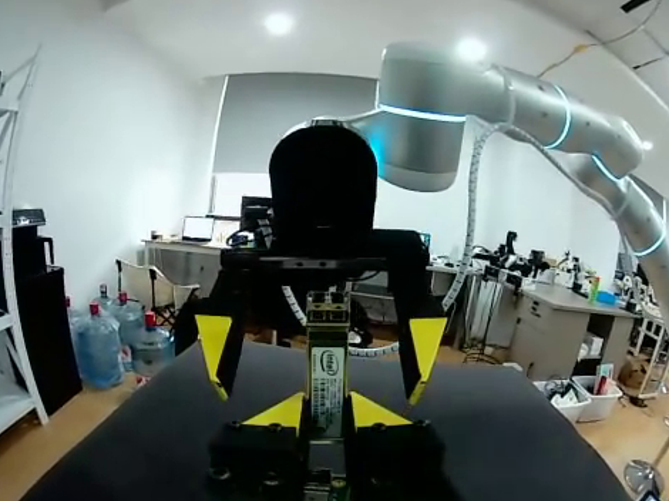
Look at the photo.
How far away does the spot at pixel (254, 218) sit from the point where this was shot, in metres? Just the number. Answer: 2.62
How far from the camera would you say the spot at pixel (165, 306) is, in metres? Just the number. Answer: 1.86
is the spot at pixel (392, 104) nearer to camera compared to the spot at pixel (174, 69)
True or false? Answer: True.
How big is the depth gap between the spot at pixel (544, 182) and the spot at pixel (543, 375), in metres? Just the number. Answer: 1.17
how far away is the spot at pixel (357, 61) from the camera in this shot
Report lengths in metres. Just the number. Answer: 2.43
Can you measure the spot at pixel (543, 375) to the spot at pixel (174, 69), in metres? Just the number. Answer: 3.97
